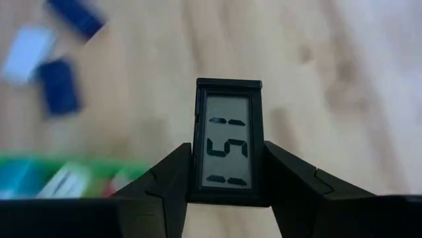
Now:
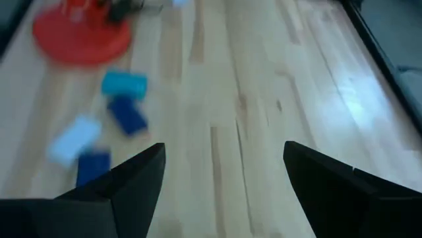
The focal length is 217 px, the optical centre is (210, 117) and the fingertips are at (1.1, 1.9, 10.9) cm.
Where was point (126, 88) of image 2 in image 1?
out of view
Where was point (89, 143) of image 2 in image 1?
[44, 58]
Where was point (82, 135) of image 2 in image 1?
[31, 51]
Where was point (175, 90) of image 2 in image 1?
out of view
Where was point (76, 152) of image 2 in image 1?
[32, 70]
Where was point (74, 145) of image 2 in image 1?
[27, 64]
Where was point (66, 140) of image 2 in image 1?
[16, 60]
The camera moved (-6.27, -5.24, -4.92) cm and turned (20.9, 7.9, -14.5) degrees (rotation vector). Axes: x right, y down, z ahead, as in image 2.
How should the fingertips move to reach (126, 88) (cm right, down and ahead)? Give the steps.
In image 1: out of view, so can't triangulate
Estimated depth ~ 32.5 cm
Right of the camera ~ -12.6 cm
Down from the camera ~ -4.5 cm
From the fingertips = (right, down, depth) - fingertips = (-12.6, -4.5, 32.5) - (1.1, 1.9, 10.9) = (-13.7, -6.4, 21.6) cm
Would the fingertips close on that exact spot? no
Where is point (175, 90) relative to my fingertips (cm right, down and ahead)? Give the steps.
In image 1: out of view, so can't triangulate
Estimated depth ~ 35.7 cm
Right of the camera = (x - centre x) * depth / focal length = (175 - 210) * 35.7 / 217 = -5.8 cm
Down from the camera = (y - centre y) * depth / focal length = (90 - 117) * 35.7 / 217 = -4.4 cm
From the fingertips = (right, down, depth) - fingertips = (-5.8, -4.4, 35.7) - (1.1, 1.9, 10.9) = (-6.9, -6.3, 24.8) cm
Would the fingertips close on that exact spot? no
